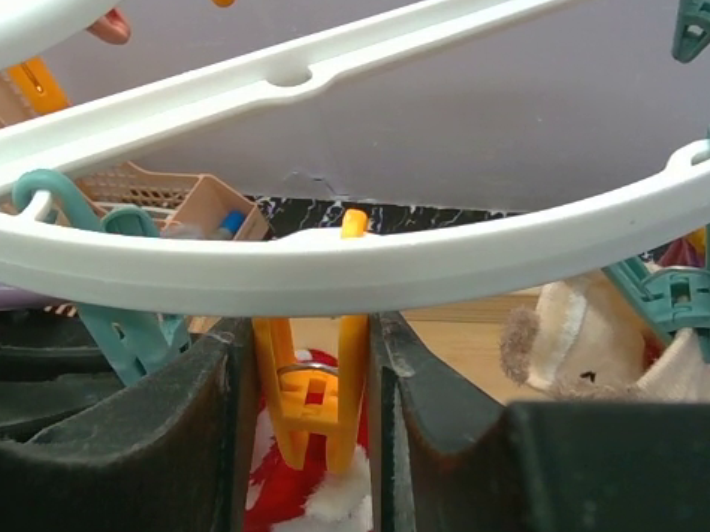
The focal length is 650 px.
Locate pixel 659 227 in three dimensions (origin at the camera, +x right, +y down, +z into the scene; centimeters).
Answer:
(5.9, -0.7, 12.6)

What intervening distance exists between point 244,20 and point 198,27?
6.9 cm

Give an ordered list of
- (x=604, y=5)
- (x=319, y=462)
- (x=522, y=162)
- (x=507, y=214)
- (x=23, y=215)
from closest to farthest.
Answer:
1. (x=23, y=215)
2. (x=319, y=462)
3. (x=604, y=5)
4. (x=522, y=162)
5. (x=507, y=214)

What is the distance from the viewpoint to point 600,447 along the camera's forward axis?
1.32 inches

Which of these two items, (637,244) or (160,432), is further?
(637,244)

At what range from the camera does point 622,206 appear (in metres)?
0.121

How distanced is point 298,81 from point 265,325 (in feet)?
0.210

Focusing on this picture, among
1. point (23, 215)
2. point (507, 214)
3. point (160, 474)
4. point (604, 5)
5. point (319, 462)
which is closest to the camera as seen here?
point (160, 474)

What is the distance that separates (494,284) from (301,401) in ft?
0.155

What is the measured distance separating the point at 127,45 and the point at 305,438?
30.65 inches

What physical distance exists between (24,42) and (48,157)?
0.064m

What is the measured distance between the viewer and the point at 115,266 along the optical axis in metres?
0.113

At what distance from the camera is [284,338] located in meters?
0.135

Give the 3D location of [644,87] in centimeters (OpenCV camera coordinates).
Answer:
(26.1, -16.1, 57.9)

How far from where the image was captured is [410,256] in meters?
0.115

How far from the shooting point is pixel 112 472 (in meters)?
0.049

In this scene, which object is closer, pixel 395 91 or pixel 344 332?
pixel 344 332

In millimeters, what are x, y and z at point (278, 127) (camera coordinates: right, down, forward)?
(-96, -173, 803)

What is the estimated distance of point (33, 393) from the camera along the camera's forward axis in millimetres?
173

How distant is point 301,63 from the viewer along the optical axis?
155 mm

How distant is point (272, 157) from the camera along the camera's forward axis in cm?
84.9

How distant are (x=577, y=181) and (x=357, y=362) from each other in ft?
1.998
